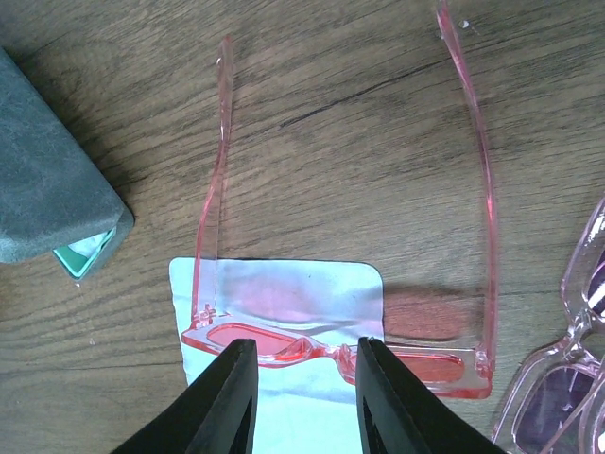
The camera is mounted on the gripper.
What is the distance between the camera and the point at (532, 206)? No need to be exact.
Approximately 152 mm.

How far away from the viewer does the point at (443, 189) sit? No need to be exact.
Approximately 164 mm.

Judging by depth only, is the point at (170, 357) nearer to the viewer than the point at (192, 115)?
No.

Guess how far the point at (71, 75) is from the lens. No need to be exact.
Approximately 229 mm.

